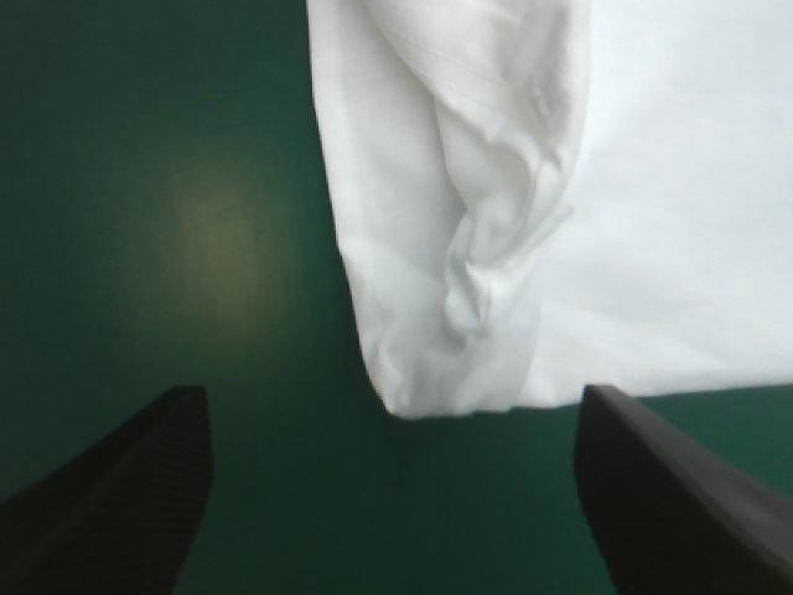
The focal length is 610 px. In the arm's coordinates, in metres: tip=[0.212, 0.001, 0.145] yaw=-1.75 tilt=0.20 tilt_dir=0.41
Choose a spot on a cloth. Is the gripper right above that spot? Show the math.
Cloth: pixel (499, 300)
Where the gripper would land: (417, 336)
Offset right in the image ≈ 0.021 m
Offset up in the image ≈ 0.016 m
Image right, in the arm's axes = (cos(yaw), sin(yaw)) = (cos(-1.75), sin(-1.75)) = (-0.178, -0.984)
Image up, in the arm's axes = (-sin(yaw), cos(yaw)) = (0.984, -0.178)
Move = offset right × image right + offset up × image up = 0.021 × (-0.178, -0.984) + 0.016 × (0.984, -0.178) = (0.012, -0.024) m
Target = tip + move = (0.212, 0.001) + (0.012, -0.024) = (0.224, -0.023) m
Length of the move = √(0.012² + (-0.024)²) = 0.027 m
Lined up (within 0.02 m)? 0.027 ≥ 0.02, so no
